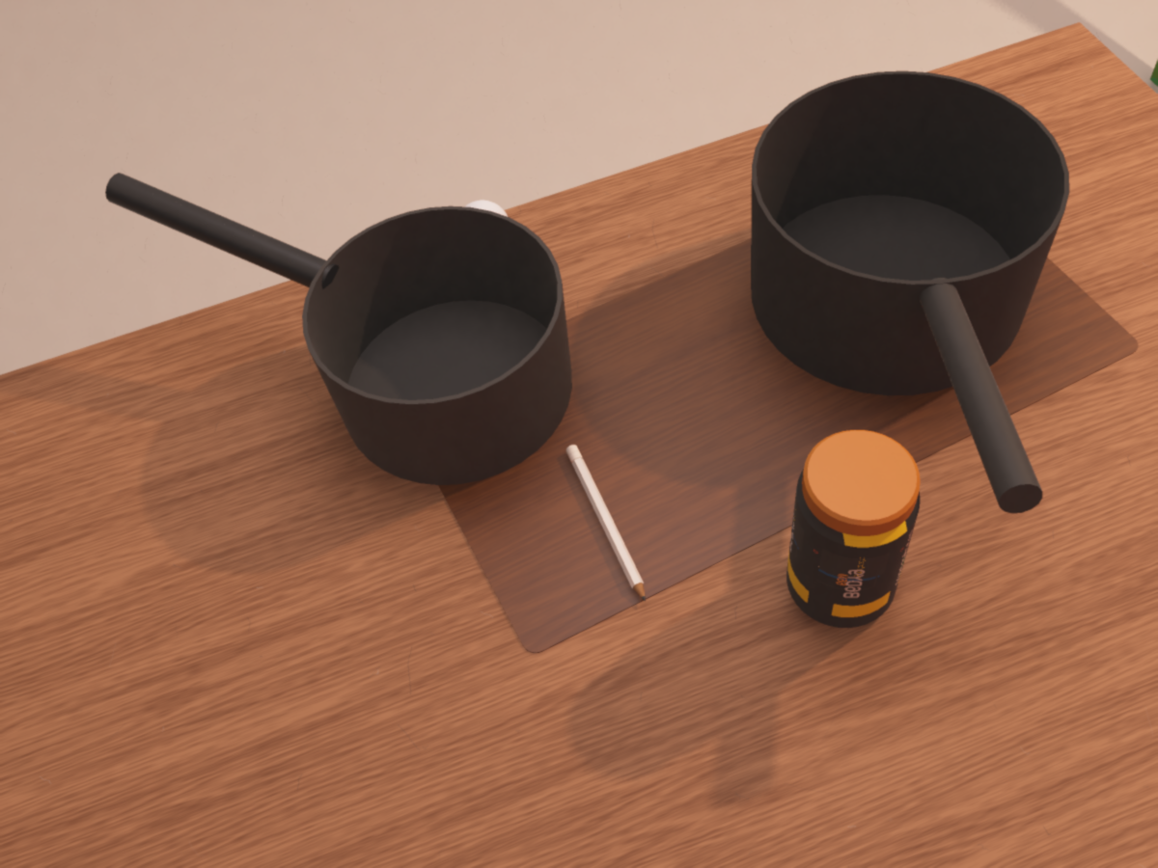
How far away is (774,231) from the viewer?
742mm

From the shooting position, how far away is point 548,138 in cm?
207.3

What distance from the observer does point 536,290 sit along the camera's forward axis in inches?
32.57

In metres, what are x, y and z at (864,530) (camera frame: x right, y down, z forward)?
(0.148, 0.050, 0.607)

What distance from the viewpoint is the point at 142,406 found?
85.0 centimetres

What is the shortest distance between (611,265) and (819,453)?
0.314 metres

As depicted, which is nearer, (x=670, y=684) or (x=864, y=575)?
(x=864, y=575)

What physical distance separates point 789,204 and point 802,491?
0.318 metres

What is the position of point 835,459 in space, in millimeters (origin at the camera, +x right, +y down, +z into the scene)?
(137, 14, 625)

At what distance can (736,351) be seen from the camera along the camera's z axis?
82.9 centimetres

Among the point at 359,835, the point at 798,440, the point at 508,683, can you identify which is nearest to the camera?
the point at 359,835

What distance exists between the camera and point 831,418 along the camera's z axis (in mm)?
789

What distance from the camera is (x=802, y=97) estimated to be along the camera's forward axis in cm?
80.6

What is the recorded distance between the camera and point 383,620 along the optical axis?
732 mm

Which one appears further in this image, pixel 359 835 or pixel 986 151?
pixel 986 151

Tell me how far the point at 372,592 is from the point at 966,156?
51.8cm

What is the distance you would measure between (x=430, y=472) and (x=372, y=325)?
5.57 inches
